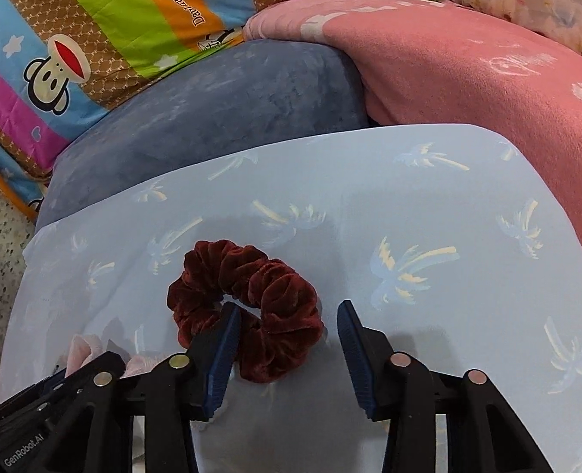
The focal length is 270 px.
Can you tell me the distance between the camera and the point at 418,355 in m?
0.106

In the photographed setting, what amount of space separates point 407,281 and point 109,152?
0.465m

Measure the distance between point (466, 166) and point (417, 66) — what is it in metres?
0.213

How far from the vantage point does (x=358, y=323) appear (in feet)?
0.326

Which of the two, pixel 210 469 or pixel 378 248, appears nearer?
pixel 210 469

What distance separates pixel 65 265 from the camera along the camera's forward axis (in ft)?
0.729

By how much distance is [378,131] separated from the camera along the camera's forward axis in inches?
8.23

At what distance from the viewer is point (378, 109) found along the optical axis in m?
0.452

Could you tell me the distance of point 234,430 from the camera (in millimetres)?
103

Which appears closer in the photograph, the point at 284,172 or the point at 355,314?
the point at 355,314

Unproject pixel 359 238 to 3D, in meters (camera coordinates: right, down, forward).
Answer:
(0.040, 0.001, 0.151)

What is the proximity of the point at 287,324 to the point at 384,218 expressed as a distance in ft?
0.296

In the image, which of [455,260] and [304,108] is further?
[304,108]

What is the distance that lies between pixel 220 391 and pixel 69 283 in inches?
9.45

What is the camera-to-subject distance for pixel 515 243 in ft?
0.401

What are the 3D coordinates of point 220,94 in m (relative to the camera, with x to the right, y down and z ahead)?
(-0.118, -0.240, 0.395)

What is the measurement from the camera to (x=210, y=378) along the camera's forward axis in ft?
0.237
